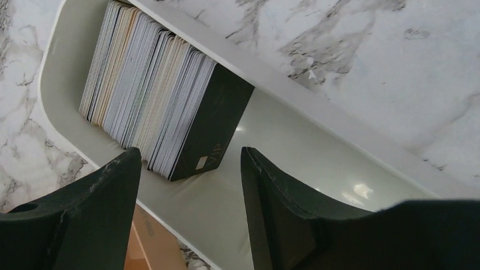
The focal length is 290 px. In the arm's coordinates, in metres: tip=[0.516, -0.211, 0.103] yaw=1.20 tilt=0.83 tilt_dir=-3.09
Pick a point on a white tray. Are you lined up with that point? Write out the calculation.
White tray: at (313, 140)
Going straight down, the gripper lands at: (236, 130)
Error right in the picture ≈ 0.056 m
Error up in the picture ≈ -0.003 m
Picture right, in the arm's axes = (cos(yaw), sin(yaw)) = (cos(1.20), sin(1.20)) = (0.362, 0.932)
Picture up, in the arm's axes = (-sin(yaw), cos(yaw)) = (-0.932, 0.362)
Move = error right × picture right + error up × picture up = 0.056 × (0.362, 0.932) + (-0.003) × (-0.932, 0.362) = (0.023, 0.051) m
Goal = tip + move = (0.516, -0.211) + (0.023, 0.051) = (0.539, -0.160) m
Length of the move = √(0.023² + 0.051²) = 0.056 m
Lined up (within 0.02 m)? 0.056 ≥ 0.02, so no
